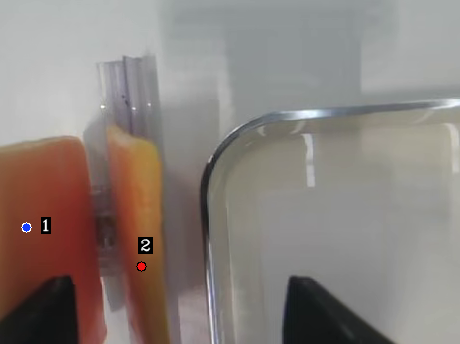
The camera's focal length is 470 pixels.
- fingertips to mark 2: 21 millimeters
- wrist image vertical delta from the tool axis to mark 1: Up by 20 millimeters
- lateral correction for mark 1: Left
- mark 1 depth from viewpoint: 114 millimeters
